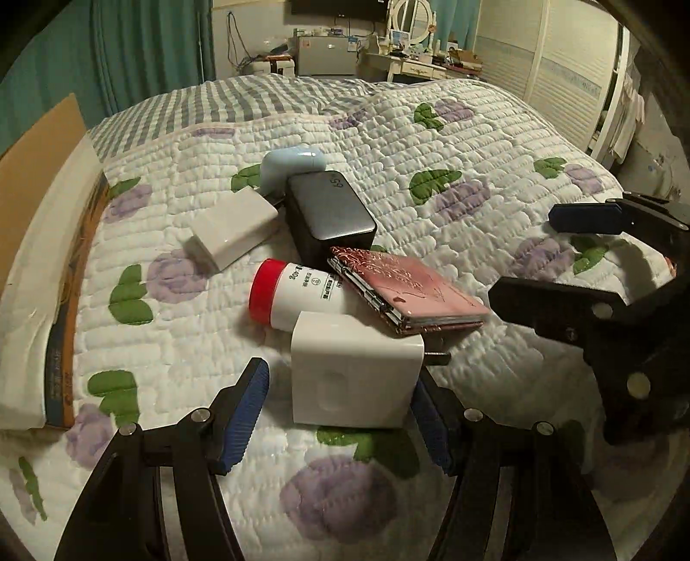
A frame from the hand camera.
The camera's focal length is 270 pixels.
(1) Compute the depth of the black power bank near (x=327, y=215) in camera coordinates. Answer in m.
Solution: 0.149
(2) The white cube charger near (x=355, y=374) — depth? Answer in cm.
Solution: 9.9
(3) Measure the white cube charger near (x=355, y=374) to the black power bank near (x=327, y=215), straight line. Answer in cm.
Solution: 9.3
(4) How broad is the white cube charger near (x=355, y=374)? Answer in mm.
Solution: 49
